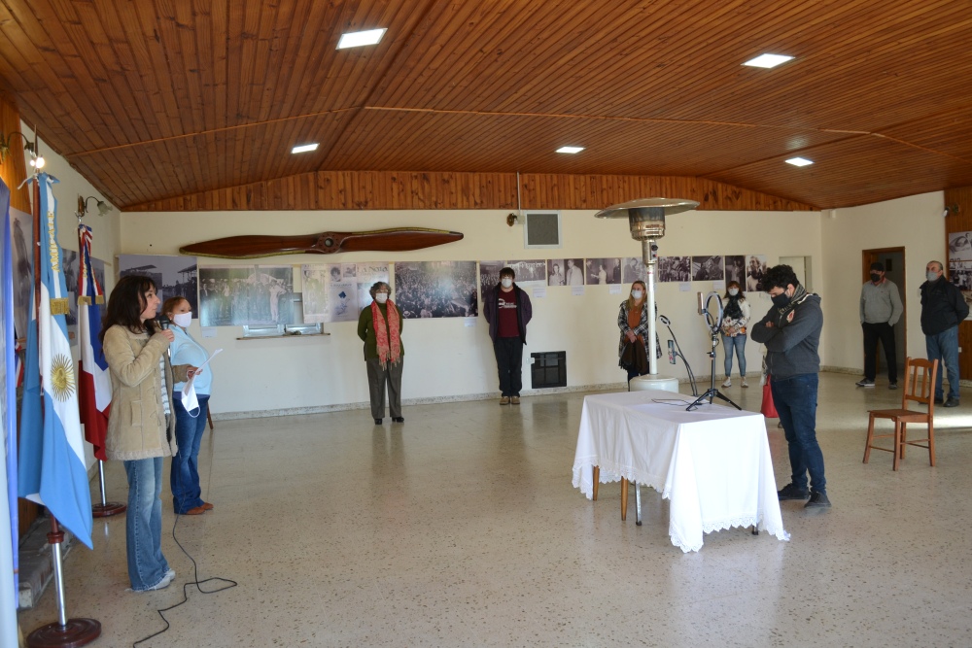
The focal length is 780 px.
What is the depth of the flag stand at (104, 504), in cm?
511.3
